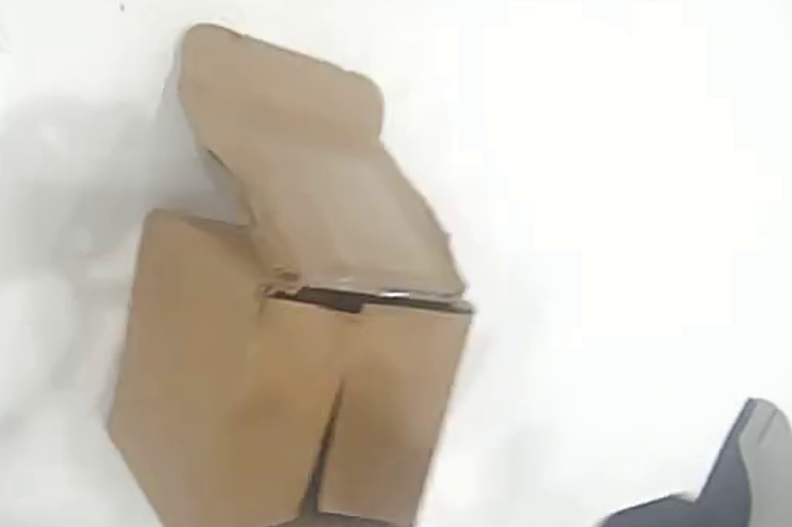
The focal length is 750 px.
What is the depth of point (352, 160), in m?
0.251
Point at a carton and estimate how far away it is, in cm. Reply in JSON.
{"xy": [282, 389], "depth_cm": 20.7}
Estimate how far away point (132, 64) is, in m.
0.222
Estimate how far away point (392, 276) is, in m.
0.214
